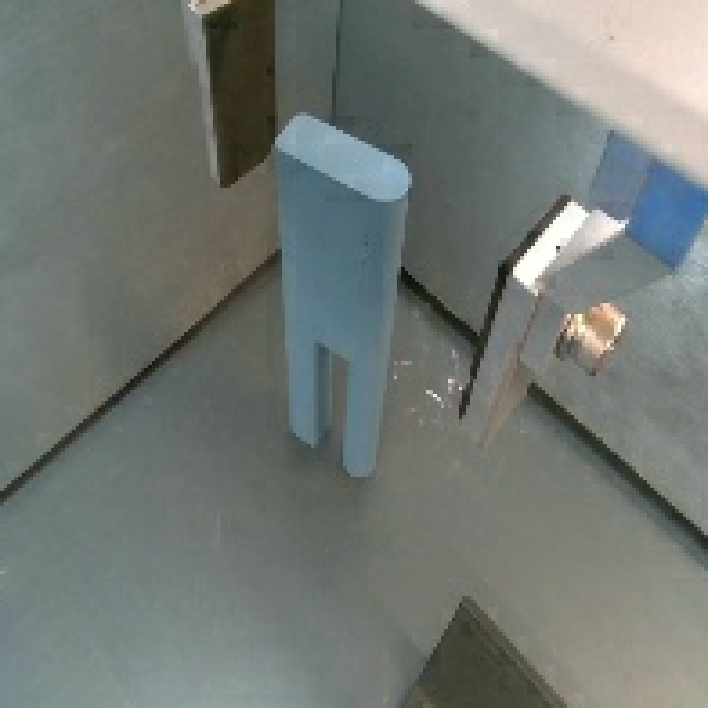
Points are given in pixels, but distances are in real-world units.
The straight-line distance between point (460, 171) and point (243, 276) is 0.15 metres.
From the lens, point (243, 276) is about 0.38 metres away.
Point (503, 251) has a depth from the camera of 0.35 metres.
